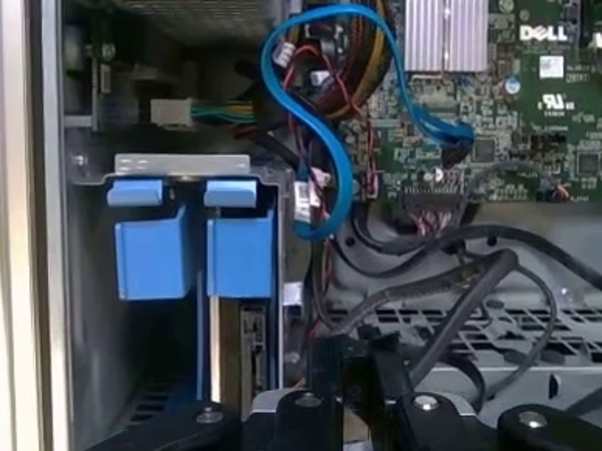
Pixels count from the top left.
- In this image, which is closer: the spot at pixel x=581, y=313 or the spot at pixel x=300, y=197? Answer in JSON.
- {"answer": "spot at pixel x=300, y=197"}
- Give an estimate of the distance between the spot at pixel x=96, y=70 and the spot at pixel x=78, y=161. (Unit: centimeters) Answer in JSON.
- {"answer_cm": 3.3}
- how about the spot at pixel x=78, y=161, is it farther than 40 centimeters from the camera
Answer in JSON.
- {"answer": false}
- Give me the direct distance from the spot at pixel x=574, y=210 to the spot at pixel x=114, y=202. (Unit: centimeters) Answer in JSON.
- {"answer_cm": 27.0}
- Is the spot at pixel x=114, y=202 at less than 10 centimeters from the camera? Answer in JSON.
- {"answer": false}
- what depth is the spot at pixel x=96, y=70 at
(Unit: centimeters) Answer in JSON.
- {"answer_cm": 20.9}
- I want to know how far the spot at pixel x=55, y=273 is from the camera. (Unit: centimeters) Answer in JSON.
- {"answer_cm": 19.2}
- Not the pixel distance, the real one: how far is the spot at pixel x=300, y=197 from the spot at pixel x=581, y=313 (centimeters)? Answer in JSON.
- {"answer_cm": 18.0}
